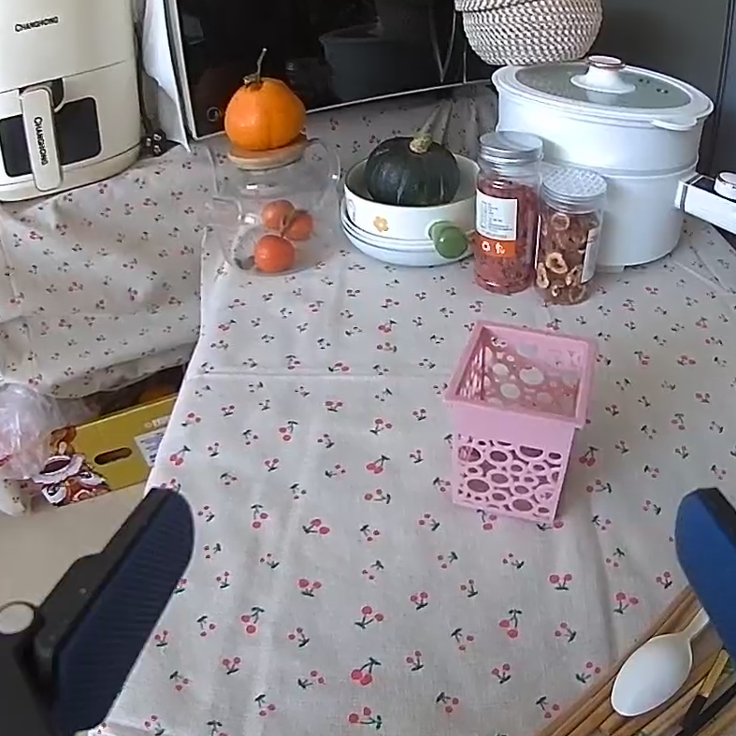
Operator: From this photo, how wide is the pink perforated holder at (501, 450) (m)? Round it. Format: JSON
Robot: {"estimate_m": 0.07}
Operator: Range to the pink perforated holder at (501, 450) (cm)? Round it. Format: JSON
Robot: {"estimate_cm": 32}
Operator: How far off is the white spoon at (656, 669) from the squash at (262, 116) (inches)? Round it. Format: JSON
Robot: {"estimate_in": 21}
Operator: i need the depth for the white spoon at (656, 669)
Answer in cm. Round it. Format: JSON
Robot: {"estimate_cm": 25}
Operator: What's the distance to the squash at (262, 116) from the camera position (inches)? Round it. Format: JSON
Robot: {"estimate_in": 20}
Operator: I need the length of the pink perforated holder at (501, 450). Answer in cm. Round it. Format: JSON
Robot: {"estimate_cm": 12}
